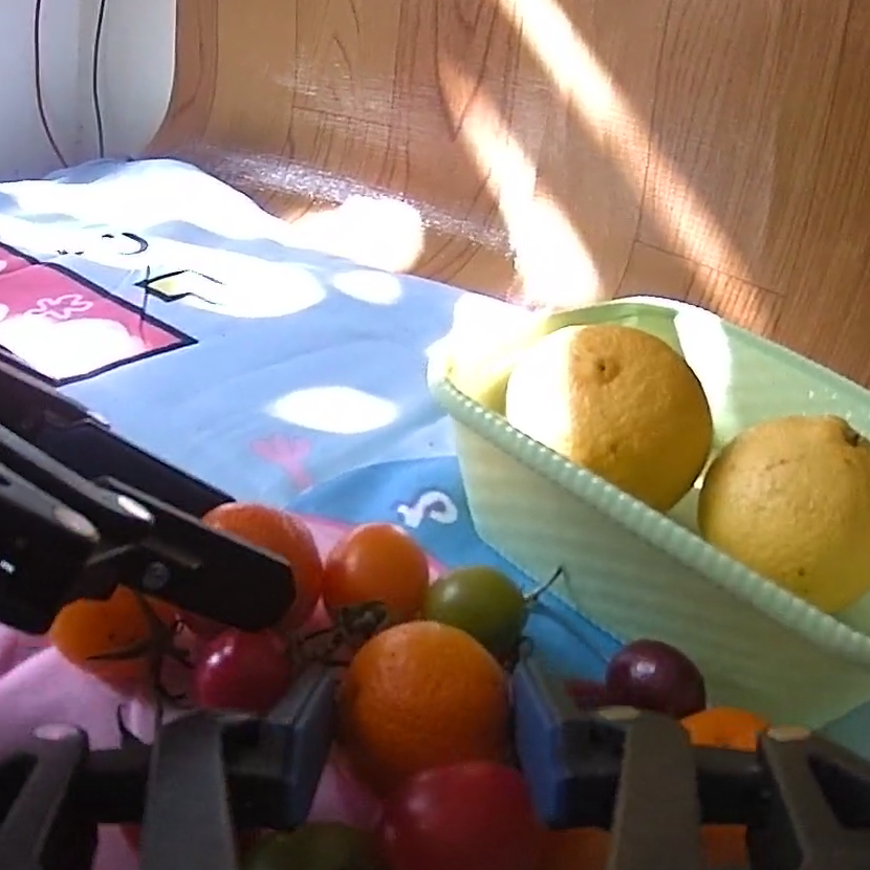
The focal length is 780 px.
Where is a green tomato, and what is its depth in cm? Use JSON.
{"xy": [480, 603], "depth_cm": 19.2}
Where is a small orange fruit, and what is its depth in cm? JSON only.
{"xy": [422, 697], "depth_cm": 13.1}
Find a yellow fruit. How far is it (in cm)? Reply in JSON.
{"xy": [795, 499], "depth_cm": 20.6}
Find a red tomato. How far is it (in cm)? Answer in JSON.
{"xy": [457, 834], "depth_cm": 11.9}
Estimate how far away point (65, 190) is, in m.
0.50
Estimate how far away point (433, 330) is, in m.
0.38
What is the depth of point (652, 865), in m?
0.06
